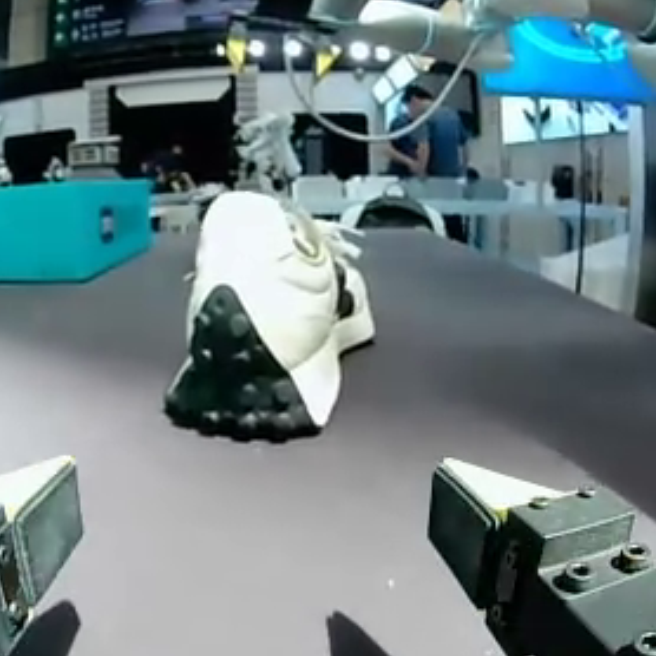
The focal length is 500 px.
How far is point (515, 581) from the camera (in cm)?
6.6
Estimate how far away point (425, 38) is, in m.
0.79
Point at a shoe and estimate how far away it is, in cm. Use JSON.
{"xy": [265, 324], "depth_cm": 24.4}
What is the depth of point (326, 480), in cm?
21.1
